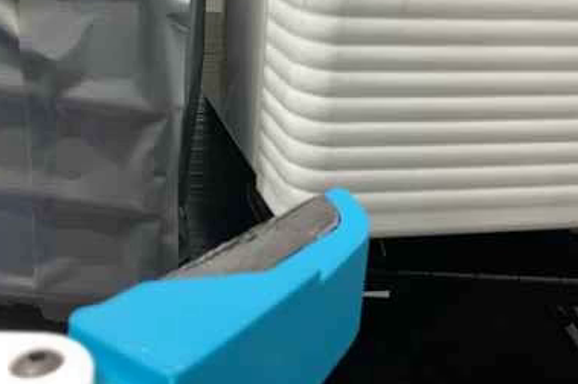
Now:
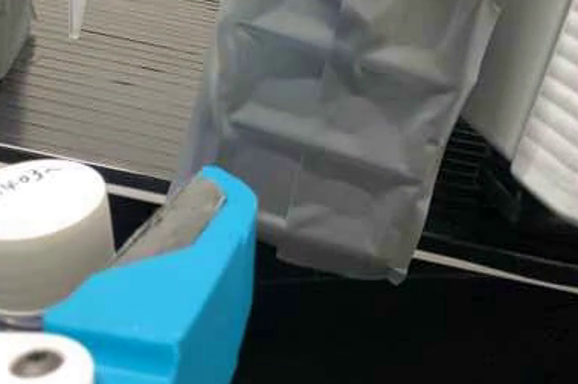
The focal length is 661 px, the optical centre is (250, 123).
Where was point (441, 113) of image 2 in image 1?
[159, 142]
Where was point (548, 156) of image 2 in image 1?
[271, 169]
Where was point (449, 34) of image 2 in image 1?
[141, 60]
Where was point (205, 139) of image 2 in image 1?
out of view
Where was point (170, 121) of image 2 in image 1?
out of view
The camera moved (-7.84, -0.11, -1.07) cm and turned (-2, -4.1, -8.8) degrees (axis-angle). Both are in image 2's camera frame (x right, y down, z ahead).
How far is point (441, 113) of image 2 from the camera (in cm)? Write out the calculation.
In image 1: (159, 142)
Lens distortion: small
Without the rotation = (159, 142) rotated by (2, 4.1, 8.8) degrees = (207, 109)
Disparity in x = 207 - 441 = -234 px
Pixels from centre = 207 - 250 = -43 px
Depth = (focal length · move right - pixels from centre · move ahead) / disparity = (661 · (-7.84) - (-43) · (-1.07)) / (-234) = (-5182.24 - 46.01) / (-234) = -5228.25 / (-234) = 22.3 cm
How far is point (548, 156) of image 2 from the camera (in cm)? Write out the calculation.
In image 1: (271, 169)
Lens distortion: small
Without the rotation = (271, 169) rotated by (2, 4.1, 8.8) degrees = (313, 152)
Disparity in x = 313 - 548 = -235 px
Pixels from centre = 313 - 250 = 63 px
Depth = (focal length · move right - pixels from centre · move ahead) / disparity = (661 · (-7.84) - 63 · (-1.07)) / (-235) = (-5182.24 - (-67.41)) / (-235) = -5114.83 / (-235) = 21.8 cm
